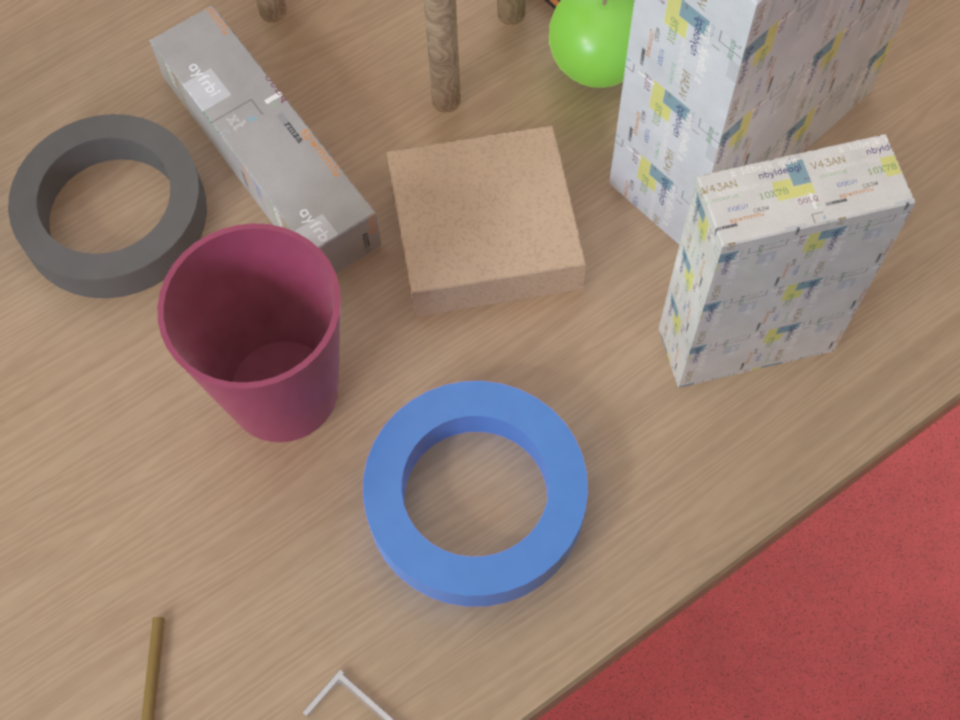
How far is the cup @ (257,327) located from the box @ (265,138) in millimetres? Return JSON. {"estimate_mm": 112}
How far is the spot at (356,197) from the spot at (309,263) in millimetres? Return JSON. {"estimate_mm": 90}
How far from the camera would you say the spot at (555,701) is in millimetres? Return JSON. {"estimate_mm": 684}
